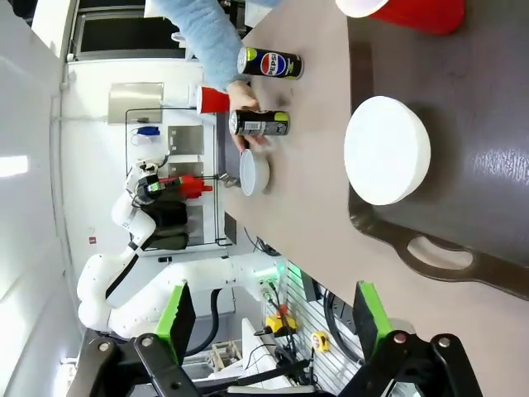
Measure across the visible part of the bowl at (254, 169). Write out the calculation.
Real size ≈ 9.6 cm
Edges: (254, 152), (254, 194)
Size in the image = 194 − 152 = 42 px
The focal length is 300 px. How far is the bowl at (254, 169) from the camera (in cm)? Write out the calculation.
Distance = focal length × real size / size in the image = 300 × 9.6 / 42 = 68.6 cm
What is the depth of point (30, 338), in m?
2.075
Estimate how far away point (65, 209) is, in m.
3.587
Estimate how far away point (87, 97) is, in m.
3.464
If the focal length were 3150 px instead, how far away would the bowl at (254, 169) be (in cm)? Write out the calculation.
Distance = focal length × real size / size in the image = 3150 × 9.6 / 42 = 720.0 cm
